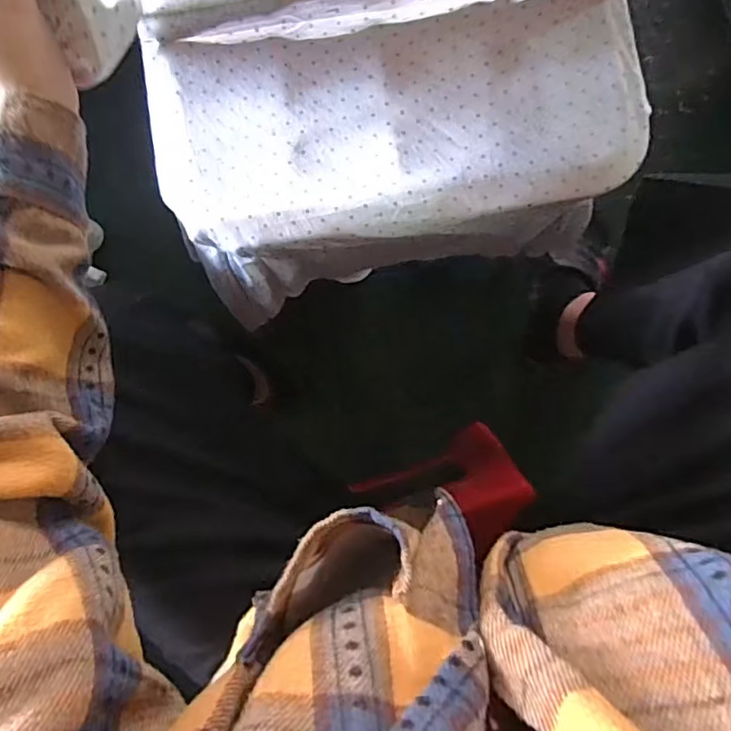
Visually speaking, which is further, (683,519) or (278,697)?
(683,519)

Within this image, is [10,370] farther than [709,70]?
No

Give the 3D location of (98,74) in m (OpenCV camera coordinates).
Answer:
(-0.181, -0.198, 0.327)

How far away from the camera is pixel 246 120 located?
0.459 metres

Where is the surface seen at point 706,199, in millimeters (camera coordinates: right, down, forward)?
(361, -186, 631)

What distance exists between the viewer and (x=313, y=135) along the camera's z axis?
0.463 meters

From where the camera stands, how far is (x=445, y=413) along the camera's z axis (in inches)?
35.72

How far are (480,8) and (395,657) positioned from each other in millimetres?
494

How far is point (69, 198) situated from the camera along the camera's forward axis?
0.324 meters

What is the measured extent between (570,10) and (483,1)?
7.4 cm

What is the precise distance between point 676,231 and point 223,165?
1.715 feet

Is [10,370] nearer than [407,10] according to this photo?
Yes

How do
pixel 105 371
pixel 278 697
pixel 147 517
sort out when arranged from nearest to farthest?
pixel 278 697 < pixel 105 371 < pixel 147 517

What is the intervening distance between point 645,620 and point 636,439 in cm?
26.3

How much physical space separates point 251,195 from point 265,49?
139mm

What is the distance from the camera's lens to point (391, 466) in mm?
900

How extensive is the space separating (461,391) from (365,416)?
15.5cm

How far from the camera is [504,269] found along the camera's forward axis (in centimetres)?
85.5

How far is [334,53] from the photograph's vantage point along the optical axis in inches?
18.27

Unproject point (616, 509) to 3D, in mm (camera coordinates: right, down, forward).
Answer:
(196, 111, 495)

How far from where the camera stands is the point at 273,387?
0.829m

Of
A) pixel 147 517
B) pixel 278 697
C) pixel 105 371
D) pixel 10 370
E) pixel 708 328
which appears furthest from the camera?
pixel 708 328

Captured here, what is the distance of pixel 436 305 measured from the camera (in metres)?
0.891
